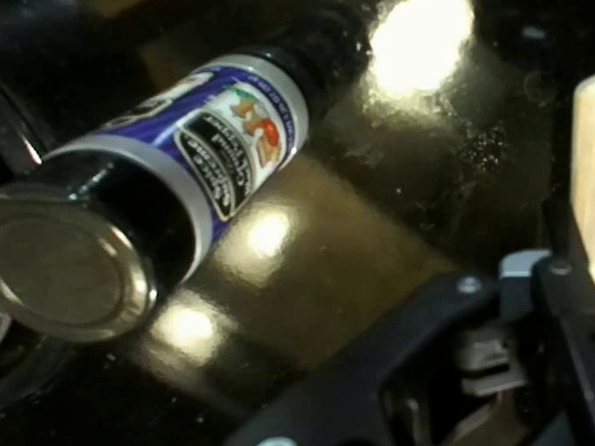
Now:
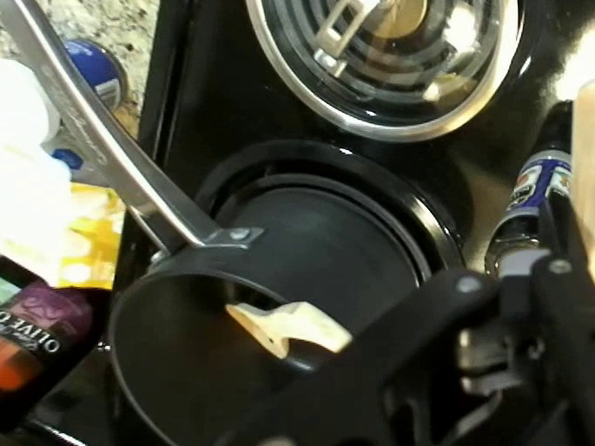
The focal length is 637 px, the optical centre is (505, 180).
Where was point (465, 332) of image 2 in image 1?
on the gripper
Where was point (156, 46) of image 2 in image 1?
out of view
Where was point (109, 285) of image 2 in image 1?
out of view
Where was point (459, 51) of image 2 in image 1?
out of view
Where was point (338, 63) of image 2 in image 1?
out of view
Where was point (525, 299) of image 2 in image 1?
on the gripper
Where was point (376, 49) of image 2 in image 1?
out of view
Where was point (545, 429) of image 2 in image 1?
on the gripper
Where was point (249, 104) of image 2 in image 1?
out of view
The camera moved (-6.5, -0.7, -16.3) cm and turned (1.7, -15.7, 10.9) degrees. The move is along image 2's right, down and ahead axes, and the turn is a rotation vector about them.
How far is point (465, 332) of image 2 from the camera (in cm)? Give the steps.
Same point in image 1: it moves with the camera, so can't triangulate
Depth by eye ≈ 11.3 cm
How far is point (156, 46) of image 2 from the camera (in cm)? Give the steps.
Same point in image 1: out of view, so can't triangulate
Depth by eye ≈ 43.5 cm
